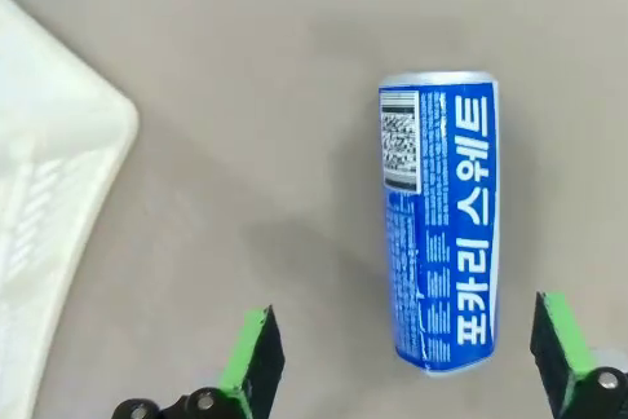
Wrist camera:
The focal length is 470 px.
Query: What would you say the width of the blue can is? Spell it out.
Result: Five centimetres
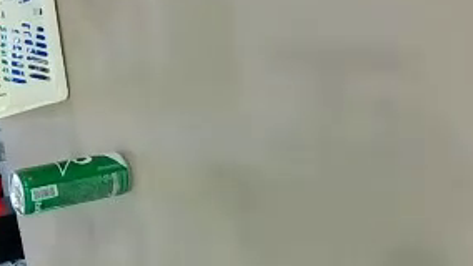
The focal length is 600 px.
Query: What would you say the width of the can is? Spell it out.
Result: Five centimetres
